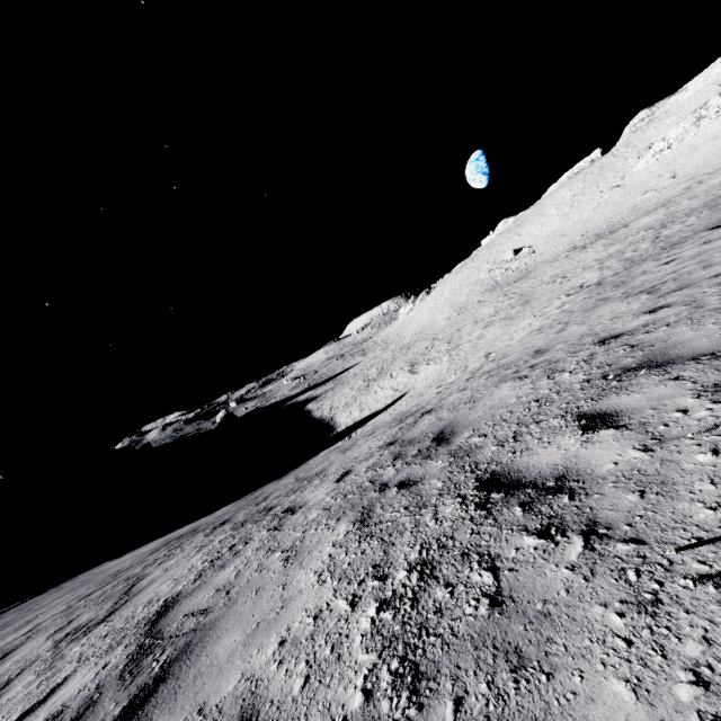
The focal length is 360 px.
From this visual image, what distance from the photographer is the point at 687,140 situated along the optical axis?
1623 inches

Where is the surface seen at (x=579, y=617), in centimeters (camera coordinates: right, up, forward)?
(90, -106, 148)

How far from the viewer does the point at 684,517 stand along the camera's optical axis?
66.5 inches

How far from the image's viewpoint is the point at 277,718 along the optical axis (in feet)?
5.91

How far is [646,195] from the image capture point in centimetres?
3988

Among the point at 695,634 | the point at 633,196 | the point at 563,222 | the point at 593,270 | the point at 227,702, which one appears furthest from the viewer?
the point at 563,222

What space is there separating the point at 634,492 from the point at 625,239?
33397mm

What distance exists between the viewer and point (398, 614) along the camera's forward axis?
206 cm

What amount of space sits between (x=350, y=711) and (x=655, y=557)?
1.51 metres

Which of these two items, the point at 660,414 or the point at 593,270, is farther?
the point at 593,270

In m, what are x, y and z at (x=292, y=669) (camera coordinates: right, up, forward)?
(-0.39, -1.79, 2.08)

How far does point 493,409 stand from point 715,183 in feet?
117

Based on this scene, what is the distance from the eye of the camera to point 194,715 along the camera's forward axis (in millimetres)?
2146

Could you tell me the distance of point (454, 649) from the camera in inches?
64.8

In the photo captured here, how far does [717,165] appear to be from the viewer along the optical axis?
31.9m

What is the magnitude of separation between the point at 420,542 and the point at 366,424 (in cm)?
2661

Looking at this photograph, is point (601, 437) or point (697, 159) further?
point (697, 159)

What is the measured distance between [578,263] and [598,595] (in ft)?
118

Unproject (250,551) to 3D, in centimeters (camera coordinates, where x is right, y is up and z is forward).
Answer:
(-139, -241, 455)

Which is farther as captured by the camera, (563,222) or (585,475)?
(563,222)

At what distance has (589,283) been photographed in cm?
1989

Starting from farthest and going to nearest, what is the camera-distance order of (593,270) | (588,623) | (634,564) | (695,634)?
(593,270)
(634,564)
(588,623)
(695,634)

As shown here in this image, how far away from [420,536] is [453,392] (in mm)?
7446
